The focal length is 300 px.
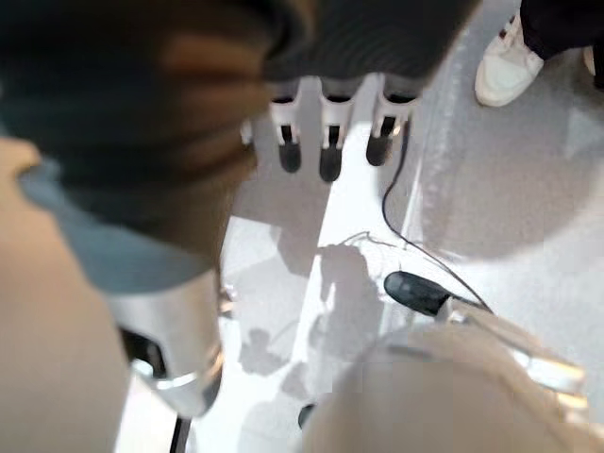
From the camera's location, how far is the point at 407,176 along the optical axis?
1.903 feet

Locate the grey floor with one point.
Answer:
(528, 189)

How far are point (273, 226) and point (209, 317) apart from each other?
0.557 m

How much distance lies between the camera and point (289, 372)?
0.606m

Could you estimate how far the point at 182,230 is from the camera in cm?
6.3

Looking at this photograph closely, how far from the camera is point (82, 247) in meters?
0.060

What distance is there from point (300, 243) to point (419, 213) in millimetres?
237

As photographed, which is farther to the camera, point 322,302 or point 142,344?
point 322,302

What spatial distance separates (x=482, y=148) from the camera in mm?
551

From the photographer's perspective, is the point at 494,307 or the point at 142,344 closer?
the point at 142,344

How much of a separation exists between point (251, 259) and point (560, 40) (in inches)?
24.87

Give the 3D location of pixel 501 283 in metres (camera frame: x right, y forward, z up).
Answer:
(0.380, 0.532, -0.076)

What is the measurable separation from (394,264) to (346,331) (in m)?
0.161

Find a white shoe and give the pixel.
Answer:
[505,52]

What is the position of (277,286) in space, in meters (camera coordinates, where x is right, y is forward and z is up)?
(-0.021, 0.623, -0.095)

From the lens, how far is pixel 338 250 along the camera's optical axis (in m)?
0.601

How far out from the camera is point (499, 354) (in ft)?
0.538

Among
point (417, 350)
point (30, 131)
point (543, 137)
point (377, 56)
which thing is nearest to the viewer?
point (30, 131)

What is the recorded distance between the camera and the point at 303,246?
617 mm
